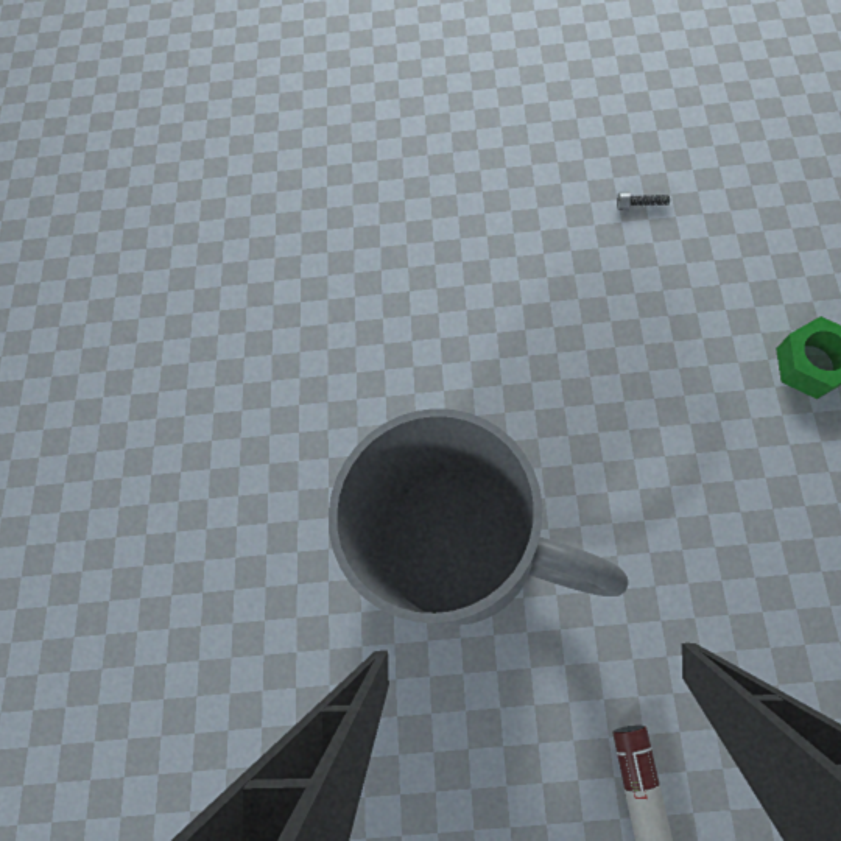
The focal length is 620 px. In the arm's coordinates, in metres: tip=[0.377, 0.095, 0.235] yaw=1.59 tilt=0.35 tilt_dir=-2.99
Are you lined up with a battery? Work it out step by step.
Battery: at (642, 784)
Spot straight below the gripper: (523, 645)
Gap right in the image: about 0.044 m
Gap up in the image: about -0.052 m
Image right, in the arm's axes = (cos(yaw), sin(yaw)) = (cos(1.59), sin(1.59)) = (-0.019, 1.000)
Image up, in the arm's axes = (-sin(yaw), cos(yaw)) = (-1.000, -0.019)
Move = gap right * image right + gap up * image up = 0.044 * (-0.019, 1.000) + (-0.052) * (-1.000, -0.019) = (0.051, 0.045) m
New position = tip + move = (0.377, 0.095) + (0.051, 0.045) = (0.428, 0.140) m
Distance to move = sqrt(0.051^2 + 0.045^2) = 0.068 m
Lined up (within 0.02 m)? 0.068 >= 0.02, so no
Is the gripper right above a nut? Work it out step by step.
Nut: at (829, 343)
Spot straight below the gripper: (523, 645)
Gap right in the image: about 0.158 m
Gap up in the image: about 0.137 m
Image right, in the arm's axes = (cos(yaw), sin(yaw)) = (cos(1.59), sin(1.59)) = (-0.019, 1.000)
Image up, in the arm's axes = (-sin(yaw), cos(yaw)) = (-1.000, -0.019)
Move = gap right * image right + gap up * image up = 0.158 * (-0.019, 1.000) + 0.137 * (-1.000, -0.019) = (-0.140, 0.155) m
New position = tip + move = (0.377, 0.095) + (-0.140, 0.155) = (0.237, 0.250) m
Distance to move = sqrt((-0.140)^2 + 0.155^2) = 0.209 m
Lined up (within 0.02 m)? 0.209 >= 0.02, so no
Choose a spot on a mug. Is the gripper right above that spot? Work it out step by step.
Mug: at (449, 522)
Spot straight below the gripper: (523, 645)
Gap right in the image: about -0.032 m
Gap up in the image: about 0.056 m
Image right, in the arm's axes = (cos(yaw), sin(yaw)) = (cos(1.59), sin(1.59)) = (-0.019, 1.000)
Image up, in the arm's axes = (-sin(yaw), cos(yaw)) = (-1.000, -0.019)
Move = gap right * image right + gap up * image up = -0.032 * (-0.019, 1.000) + 0.056 * (-1.000, -0.019) = (-0.055, -0.033) m
New position = tip + move = (0.377, 0.095) + (-0.055, -0.033) = (0.322, 0.062) m
Distance to move = sqrt((-0.055)^2 + (-0.033)^2) = 0.064 m
Lined up (within 0.02 m)? 0.064 >= 0.02, so no
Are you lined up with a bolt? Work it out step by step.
Bolt: at (642, 200)
Spot straight below the gripper: (523, 645)
Gap right in the image: about 0.076 m
Gap up in the image: about 0.228 m
Image right, in the arm's axes = (cos(yaw), sin(yaw)) = (cos(1.59), sin(1.59)) = (-0.019, 1.000)
Image up, in the arm's axes = (-sin(yaw), cos(yaw)) = (-1.000, -0.019)
Move = gap right * image right + gap up * image up = 0.076 * (-0.019, 1.000) + 0.228 * (-1.000, -0.019) = (-0.229, 0.072) m
New position = tip + move = (0.377, 0.095) + (-0.229, 0.072) = (0.148, 0.167) m
Distance to move = sqrt((-0.229)^2 + 0.072^2) = 0.240 m
Lined up (within 0.02 m)? 0.240 >= 0.02, so no
